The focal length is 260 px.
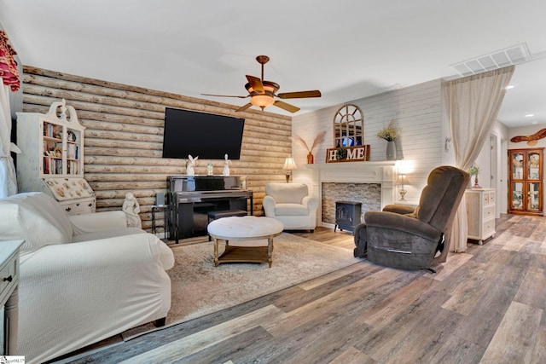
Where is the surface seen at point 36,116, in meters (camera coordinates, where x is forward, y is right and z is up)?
(3.07, -2.78, 0.77)

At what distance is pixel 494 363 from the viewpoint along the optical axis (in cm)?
155

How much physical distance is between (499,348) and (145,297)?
7.74 ft

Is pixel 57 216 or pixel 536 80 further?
pixel 536 80

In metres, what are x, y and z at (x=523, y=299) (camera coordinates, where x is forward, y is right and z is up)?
(2.33, 2.23, -1.05)

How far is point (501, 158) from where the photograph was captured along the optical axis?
7273mm

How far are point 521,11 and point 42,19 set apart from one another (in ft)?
14.7

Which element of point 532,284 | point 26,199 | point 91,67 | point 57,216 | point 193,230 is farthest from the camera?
point 193,230

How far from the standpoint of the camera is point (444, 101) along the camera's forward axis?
13.1 ft

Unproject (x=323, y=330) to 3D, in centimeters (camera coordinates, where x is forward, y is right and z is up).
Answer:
(188, 36, -106)

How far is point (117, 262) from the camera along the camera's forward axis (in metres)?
1.67

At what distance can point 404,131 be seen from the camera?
4.37 metres

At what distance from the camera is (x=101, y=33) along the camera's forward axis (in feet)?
9.07

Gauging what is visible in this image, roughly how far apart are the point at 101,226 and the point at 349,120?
4512 millimetres

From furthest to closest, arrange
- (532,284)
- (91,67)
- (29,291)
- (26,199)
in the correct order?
(91,67)
(532,284)
(26,199)
(29,291)

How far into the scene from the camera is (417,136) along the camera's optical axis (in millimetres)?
4207

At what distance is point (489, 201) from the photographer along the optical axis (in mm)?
4406

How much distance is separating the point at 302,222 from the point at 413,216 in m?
2.17

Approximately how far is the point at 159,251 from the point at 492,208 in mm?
5385

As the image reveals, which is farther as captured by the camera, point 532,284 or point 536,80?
point 536,80

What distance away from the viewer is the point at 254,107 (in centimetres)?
567

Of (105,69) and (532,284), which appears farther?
(105,69)

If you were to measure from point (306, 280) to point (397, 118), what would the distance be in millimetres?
3250
